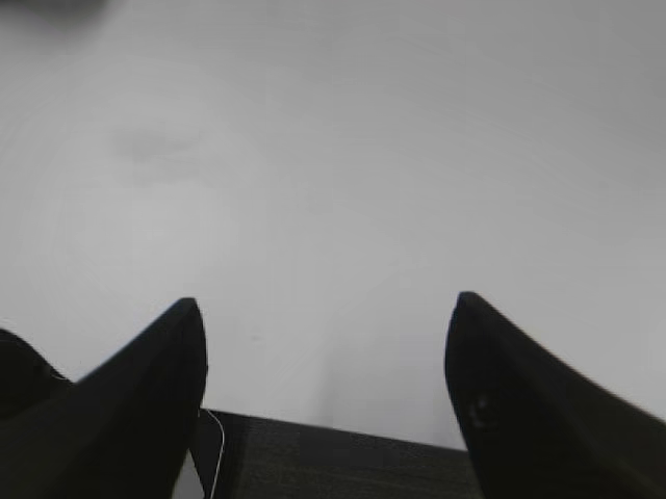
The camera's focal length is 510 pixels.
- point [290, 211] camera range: 11.6 in
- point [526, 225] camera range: 12.0 in
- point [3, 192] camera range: 11.1 in
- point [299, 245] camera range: 11.5 in
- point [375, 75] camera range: 12.4 in
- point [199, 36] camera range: 12.2 in
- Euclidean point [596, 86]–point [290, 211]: 8.2 in
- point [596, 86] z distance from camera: 12.8 in
